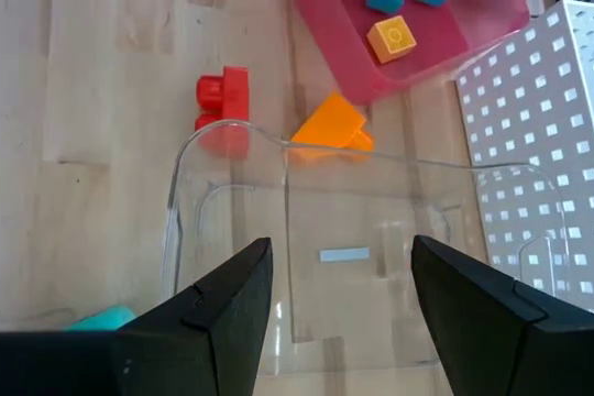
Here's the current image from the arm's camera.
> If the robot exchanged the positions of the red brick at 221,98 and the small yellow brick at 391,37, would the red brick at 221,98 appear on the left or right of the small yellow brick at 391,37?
right
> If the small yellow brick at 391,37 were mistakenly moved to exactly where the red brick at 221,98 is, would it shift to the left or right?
left
